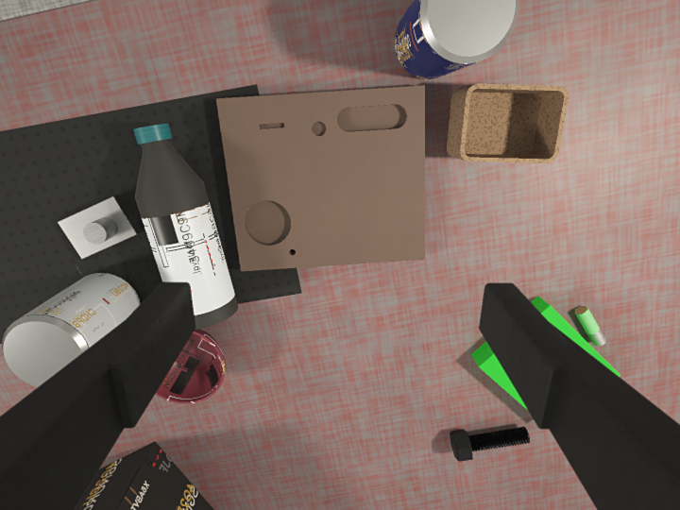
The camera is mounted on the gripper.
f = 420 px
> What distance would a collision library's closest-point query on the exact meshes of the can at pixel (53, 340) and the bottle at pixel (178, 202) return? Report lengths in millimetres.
47 millimeters
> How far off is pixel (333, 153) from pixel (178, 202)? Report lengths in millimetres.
150 millimeters
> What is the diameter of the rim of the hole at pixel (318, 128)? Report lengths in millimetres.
14 millimeters
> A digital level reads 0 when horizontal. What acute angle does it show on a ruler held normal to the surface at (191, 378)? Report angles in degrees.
39°
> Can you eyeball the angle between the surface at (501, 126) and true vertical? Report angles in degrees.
90°
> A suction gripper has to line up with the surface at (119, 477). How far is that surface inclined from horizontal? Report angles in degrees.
90°
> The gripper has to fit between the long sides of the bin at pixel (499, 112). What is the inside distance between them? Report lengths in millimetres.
58 millimeters
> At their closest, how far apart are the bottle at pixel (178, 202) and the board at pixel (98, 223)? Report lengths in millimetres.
27 millimeters
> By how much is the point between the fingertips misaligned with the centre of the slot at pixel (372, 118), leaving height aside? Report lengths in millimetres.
65 millimeters
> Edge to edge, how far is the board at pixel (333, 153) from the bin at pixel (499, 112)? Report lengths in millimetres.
25 millimeters
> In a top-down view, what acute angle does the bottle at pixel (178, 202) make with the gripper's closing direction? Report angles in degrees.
80°
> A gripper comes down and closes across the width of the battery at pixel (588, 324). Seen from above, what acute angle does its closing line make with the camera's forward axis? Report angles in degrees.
55°
